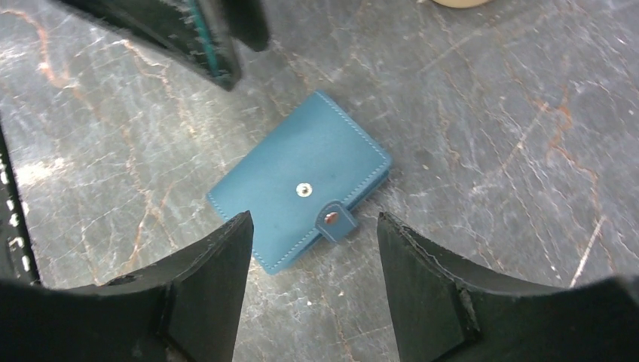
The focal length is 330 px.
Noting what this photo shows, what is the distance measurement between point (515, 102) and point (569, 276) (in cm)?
12.9

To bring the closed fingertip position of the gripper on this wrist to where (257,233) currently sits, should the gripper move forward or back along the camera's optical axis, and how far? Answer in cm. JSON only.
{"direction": "forward", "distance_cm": 5.6}

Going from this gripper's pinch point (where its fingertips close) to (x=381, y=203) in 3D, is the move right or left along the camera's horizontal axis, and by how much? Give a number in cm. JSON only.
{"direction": "right", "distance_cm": 4.7}

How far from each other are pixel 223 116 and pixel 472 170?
185 millimetres

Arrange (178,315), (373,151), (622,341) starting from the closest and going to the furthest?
(622,341), (178,315), (373,151)

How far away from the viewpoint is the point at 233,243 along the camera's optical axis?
4.42 inches

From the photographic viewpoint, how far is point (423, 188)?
9.16 inches

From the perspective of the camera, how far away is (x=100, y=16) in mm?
128

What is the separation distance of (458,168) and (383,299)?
0.355ft

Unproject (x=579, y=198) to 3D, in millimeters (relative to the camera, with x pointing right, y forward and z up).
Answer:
(184, 228, -12)

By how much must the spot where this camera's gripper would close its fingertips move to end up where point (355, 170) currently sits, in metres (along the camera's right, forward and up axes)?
(0.024, 0.050, 0.024)

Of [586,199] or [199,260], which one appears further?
[586,199]

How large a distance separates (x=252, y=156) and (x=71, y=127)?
150 millimetres

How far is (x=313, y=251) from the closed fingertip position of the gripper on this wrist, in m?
0.093

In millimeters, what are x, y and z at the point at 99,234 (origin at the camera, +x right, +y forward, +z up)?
(-164, 243, -39)

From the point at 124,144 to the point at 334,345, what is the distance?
0.215 meters

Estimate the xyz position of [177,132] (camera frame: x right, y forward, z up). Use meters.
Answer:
(-0.104, 0.241, 0.037)

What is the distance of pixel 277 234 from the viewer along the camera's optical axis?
202 mm

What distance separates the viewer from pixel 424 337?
8.3 centimetres

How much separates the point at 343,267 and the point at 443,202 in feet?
0.280

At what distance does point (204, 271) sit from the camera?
0.084 meters

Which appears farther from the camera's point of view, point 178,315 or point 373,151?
point 373,151

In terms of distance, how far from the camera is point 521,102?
0.230m

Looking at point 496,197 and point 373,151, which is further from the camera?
point 496,197

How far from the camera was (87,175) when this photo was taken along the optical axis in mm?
244

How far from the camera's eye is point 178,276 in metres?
0.076

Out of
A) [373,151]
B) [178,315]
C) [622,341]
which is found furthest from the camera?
[373,151]
